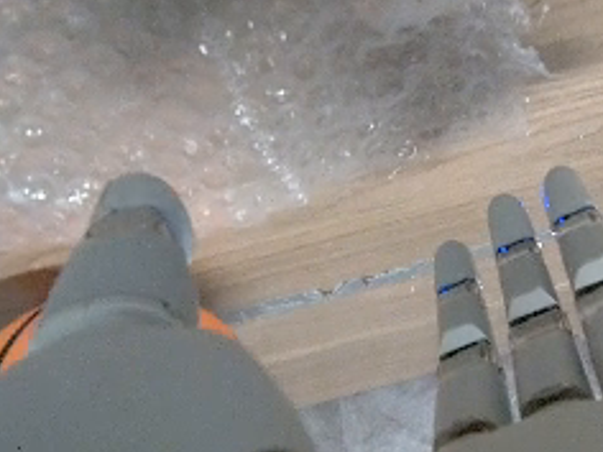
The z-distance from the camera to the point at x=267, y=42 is 17.8 cm.
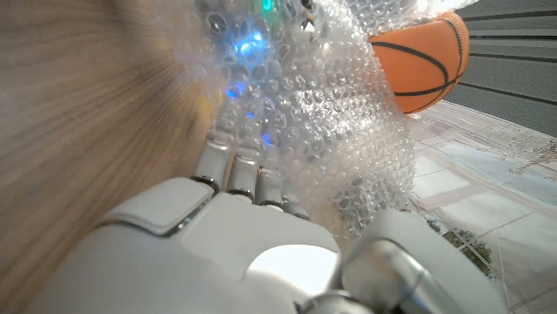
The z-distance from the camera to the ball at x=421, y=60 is 22.0 cm.
